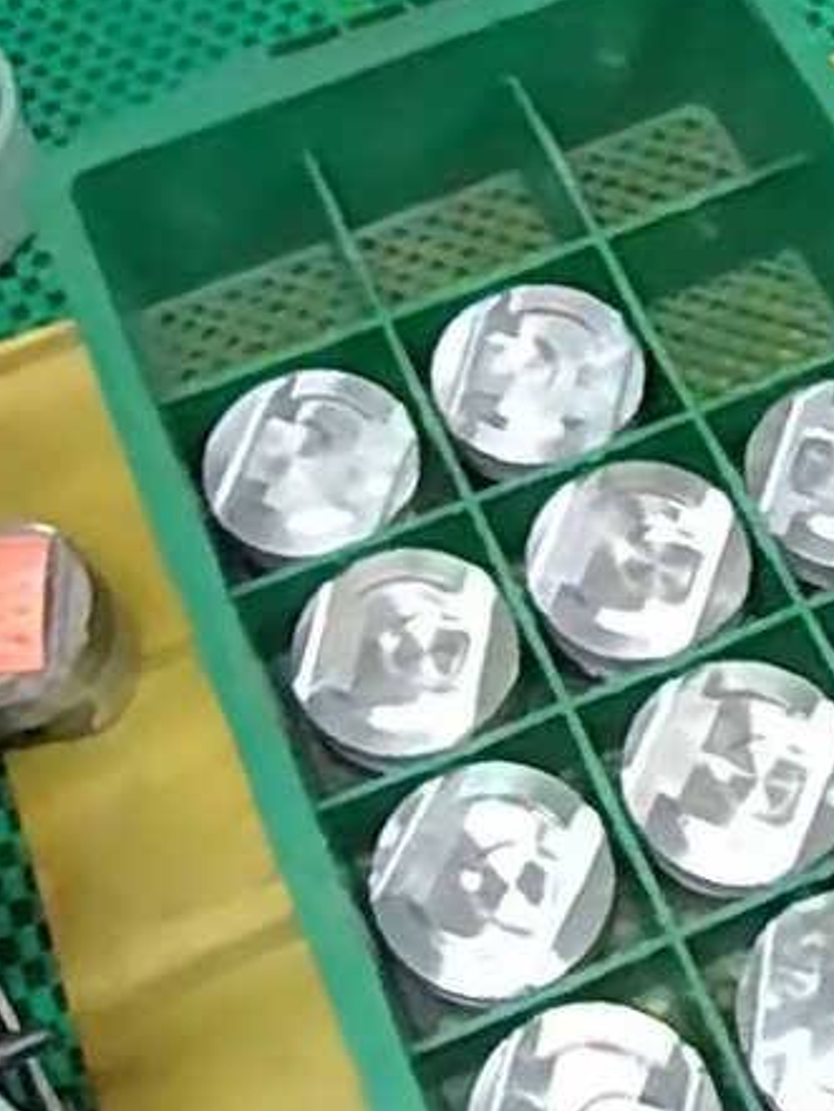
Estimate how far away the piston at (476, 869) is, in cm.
58.9
